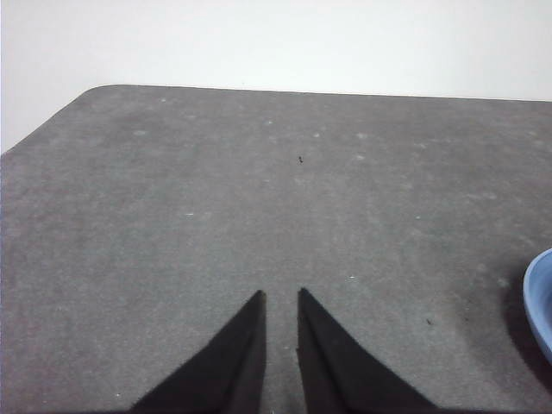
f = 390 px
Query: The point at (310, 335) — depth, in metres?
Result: About 0.092 metres.
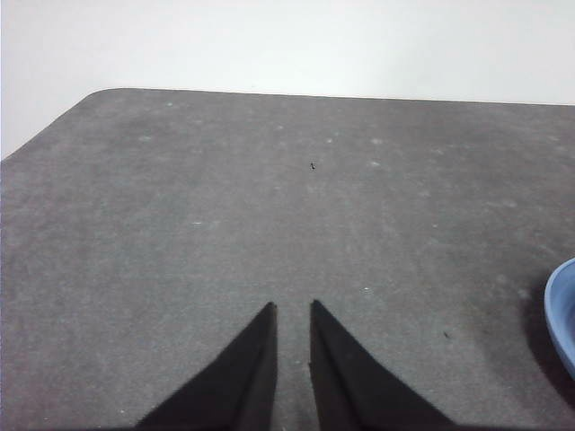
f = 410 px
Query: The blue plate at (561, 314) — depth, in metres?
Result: About 0.271 metres.
